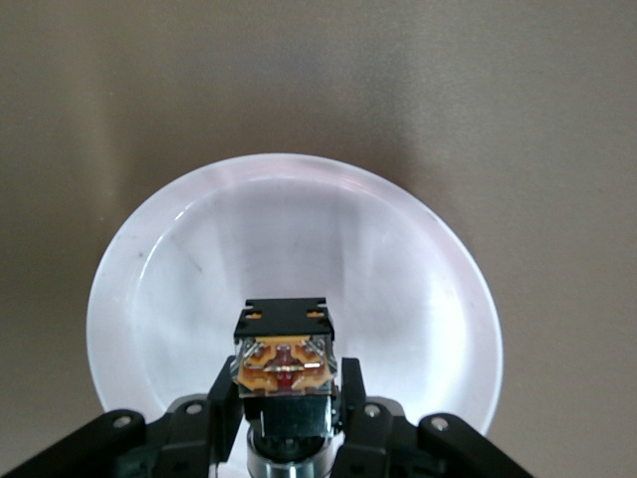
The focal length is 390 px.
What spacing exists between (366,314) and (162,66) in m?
0.140

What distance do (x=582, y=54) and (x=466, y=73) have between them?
44 millimetres

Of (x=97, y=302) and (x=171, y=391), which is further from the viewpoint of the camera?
(x=171, y=391)

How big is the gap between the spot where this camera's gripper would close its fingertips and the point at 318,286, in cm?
4.2

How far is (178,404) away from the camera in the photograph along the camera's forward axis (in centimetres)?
11.9

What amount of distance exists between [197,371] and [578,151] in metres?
0.200

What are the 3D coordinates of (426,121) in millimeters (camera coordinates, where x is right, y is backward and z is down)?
(43, -158, -49)

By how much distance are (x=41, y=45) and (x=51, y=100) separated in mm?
22

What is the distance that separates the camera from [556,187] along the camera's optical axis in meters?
0.160

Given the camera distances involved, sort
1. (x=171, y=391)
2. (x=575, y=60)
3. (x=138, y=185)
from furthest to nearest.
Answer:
(x=171, y=391), (x=138, y=185), (x=575, y=60)

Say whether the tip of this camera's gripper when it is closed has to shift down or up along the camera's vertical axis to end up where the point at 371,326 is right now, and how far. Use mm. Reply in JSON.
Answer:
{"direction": "up", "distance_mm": 20}

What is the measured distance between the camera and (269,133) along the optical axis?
0.540ft

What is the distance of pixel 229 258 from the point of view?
0.580 ft

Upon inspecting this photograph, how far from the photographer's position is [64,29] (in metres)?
0.162

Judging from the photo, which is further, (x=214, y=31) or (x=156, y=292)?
(x=156, y=292)

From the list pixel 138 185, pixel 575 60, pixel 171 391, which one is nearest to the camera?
pixel 575 60

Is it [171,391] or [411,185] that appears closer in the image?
[411,185]

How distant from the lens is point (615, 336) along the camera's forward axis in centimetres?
17.3

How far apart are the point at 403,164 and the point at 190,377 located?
0.147 meters

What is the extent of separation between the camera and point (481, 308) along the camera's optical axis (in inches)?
6.39

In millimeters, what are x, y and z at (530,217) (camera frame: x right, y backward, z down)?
(90, -163, -10)

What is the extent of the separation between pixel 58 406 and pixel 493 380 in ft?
0.739

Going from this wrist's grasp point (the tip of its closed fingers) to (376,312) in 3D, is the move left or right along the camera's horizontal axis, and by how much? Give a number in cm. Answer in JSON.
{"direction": "right", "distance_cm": 3.6}

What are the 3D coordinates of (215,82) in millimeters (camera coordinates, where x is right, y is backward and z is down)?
(-44, -162, -67)

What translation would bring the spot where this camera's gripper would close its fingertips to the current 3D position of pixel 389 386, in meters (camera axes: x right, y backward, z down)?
(0.044, -0.021, 0.010)

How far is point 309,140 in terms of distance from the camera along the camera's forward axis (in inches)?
6.46

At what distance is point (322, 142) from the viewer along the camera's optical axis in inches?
6.45
